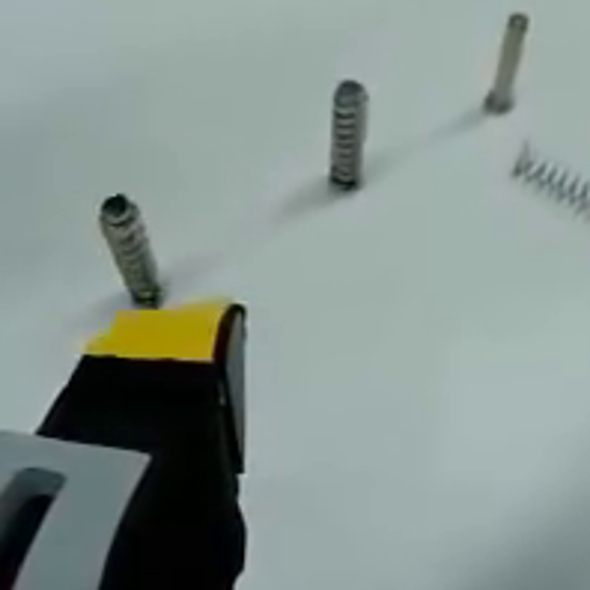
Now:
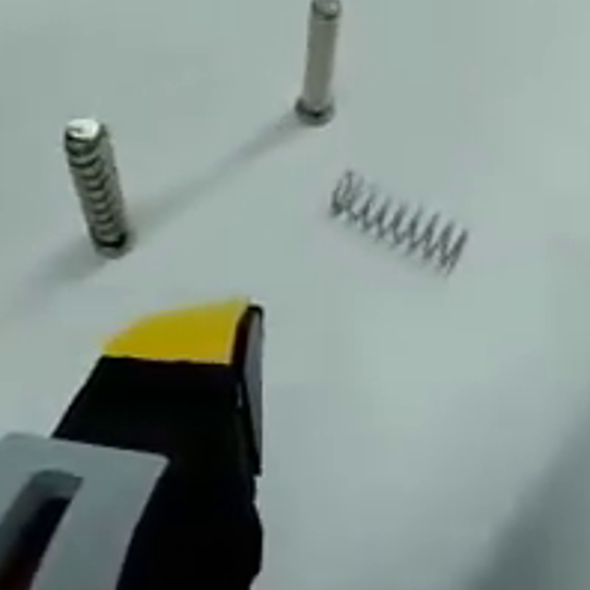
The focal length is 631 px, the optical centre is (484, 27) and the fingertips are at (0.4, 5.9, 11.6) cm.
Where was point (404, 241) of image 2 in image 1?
[566, 199]
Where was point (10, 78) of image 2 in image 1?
[218, 72]
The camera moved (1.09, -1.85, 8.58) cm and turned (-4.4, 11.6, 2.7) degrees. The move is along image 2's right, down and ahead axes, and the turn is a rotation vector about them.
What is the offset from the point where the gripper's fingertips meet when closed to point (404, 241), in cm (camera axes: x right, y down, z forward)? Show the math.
Same point in image 1: (566, 199)
Lens distortion: small
Without the rotation = (566, 199) rotated by (4.4, -11.6, -2.7) degrees = (444, 146)
Parallax in y = 146 - 241 = -95 px
Pixels from centre = 146 - 27 = 119 px
Depth = (focal length × move down - pixels from centre × move ahead) / parallax = (631 × (-1.85) - 119 × 8.58) / (-95) = (-1167.35 - 1021.02) / (-95) = -2188.37 / (-95) = 23.0 cm
Right of the camera ≈ -3.1 cm
Down from the camera ≈ 8.2 cm
Offset = (right, down, depth) - fingertips = (-3.1, 8.2, 23.0) - (0.4, 5.9, 11.6) = (-3.5, 2.3, 11.4) cm
Between the fingers? no
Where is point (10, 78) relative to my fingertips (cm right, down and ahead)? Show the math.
Same point in image 1: (218, 72)
Lens distortion: too large to triangulate
Depth by eye ≈ 22.4 cm
Right of the camera ≈ -21.2 cm
Down from the camera ≈ 2.3 cm
Offset = (right, down, depth) - fingertips = (-21.2, 2.3, 22.4) - (0.4, 5.9, 11.6) = (-21.6, -3.6, 10.8) cm
Between the fingers? no
